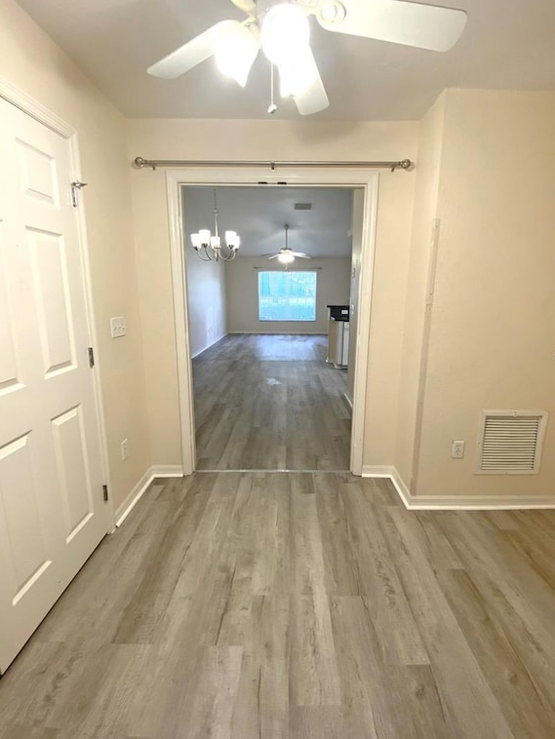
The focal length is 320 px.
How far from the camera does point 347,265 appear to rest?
9.07 metres

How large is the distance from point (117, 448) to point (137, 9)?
2.04 m

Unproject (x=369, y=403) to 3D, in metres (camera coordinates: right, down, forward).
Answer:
(0.67, 0.24, 2.30)

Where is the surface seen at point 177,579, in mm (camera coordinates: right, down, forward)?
(-481, 1008, 1604)

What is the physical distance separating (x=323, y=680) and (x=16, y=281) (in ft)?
6.07

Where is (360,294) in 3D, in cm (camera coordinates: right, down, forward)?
(58, -53, 216)

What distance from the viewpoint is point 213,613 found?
1432 mm

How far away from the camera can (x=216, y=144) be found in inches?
76.2

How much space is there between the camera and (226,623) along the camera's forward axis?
1390 millimetres

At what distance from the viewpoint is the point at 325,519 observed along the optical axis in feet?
6.55

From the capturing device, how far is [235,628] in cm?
137

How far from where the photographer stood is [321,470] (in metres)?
2.51

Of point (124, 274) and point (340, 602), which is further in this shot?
point (124, 274)

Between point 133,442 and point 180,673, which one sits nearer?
point 180,673

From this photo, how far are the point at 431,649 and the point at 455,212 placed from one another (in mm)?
2040

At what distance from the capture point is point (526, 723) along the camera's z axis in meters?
1.05

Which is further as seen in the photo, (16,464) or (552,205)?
(552,205)

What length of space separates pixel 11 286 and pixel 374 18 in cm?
147

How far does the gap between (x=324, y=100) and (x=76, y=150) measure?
1183mm

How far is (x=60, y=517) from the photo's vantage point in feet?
4.96

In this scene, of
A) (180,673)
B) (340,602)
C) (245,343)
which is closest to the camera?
(180,673)

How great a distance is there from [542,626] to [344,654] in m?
0.86

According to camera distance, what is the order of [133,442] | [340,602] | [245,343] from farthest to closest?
1. [245,343]
2. [133,442]
3. [340,602]
